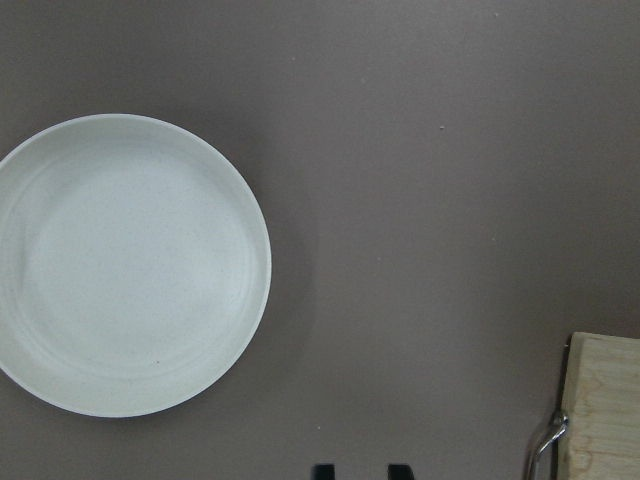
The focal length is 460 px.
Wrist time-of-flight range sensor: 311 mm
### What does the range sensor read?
The range sensor reads 311 mm.

### distance from camera to the plate at <130, 265>?
Estimated at 326 millimeters.

### Please give distance of the point at <509, 213> from the point at <298, 453>.
Around 238 millimeters.

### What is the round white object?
It is a shallow plate or dish.

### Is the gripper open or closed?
It looks open.

### What's the depth to the point at <509, 213>?
It's about 350 millimeters away.

### Please estimate how far the plate at <130, 265> lies from the point at <141, 337>.
About 52 millimeters, straight-line.

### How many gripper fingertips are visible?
Two.

